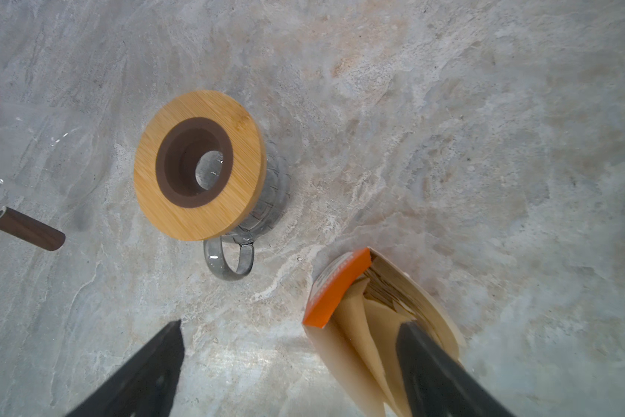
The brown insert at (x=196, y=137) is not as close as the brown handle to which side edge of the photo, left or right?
left
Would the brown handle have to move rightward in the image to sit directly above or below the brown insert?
yes
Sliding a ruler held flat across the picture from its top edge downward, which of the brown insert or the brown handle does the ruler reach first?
the brown insert
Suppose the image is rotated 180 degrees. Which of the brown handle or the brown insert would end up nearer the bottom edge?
the brown insert
